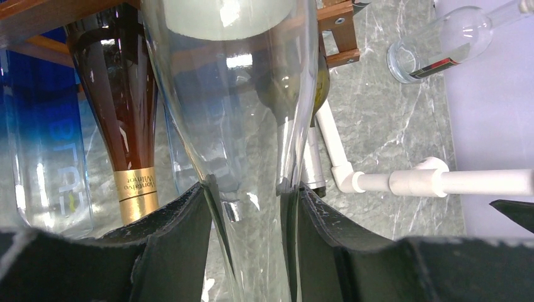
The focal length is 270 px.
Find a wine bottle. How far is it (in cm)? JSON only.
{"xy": [106, 43], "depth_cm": 19.1}
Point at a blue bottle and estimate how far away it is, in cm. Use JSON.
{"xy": [39, 88], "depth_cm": 27.5}
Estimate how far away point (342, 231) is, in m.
0.079
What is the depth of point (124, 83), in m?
0.198
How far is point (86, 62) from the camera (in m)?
0.190
